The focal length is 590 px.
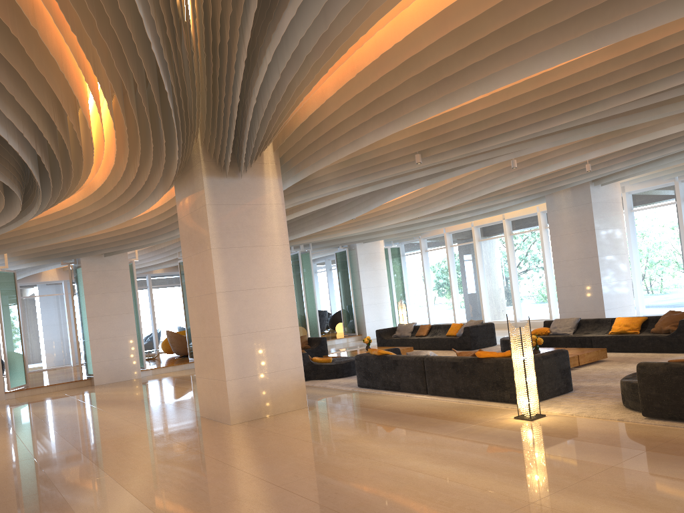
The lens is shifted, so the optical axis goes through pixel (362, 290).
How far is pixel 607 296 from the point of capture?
13724mm

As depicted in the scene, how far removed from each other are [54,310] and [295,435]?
19.0 metres

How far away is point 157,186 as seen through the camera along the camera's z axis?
31.1 ft

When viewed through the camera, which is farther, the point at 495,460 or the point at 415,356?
the point at 415,356

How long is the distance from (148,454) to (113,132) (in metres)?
4.37

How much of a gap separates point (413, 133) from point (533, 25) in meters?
3.59

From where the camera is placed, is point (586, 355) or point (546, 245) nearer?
point (586, 355)

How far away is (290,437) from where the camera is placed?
23.5ft

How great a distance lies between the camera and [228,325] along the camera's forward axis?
841 cm

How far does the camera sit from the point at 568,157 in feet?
34.5

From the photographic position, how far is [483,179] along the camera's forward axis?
1241 centimetres

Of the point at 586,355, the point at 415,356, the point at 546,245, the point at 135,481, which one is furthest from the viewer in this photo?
the point at 546,245

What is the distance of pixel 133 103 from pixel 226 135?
1.07 meters

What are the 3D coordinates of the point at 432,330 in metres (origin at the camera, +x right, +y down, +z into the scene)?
(1.90, 1.07, 16.06)

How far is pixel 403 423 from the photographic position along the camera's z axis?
282 inches

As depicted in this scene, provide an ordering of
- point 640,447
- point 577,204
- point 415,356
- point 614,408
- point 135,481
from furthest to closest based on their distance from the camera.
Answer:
1. point 577,204
2. point 415,356
3. point 614,408
4. point 135,481
5. point 640,447

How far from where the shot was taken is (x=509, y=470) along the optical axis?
4948 millimetres

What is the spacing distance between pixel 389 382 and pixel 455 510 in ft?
17.4

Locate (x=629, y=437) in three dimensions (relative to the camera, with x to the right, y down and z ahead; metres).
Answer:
(2.48, 1.36, 5.49)

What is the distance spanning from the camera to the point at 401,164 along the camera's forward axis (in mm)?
9495

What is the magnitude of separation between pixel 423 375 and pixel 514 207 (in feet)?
30.0

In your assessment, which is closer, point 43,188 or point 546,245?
point 43,188

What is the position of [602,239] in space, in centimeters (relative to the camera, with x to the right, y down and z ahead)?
(559, -119, 1378)
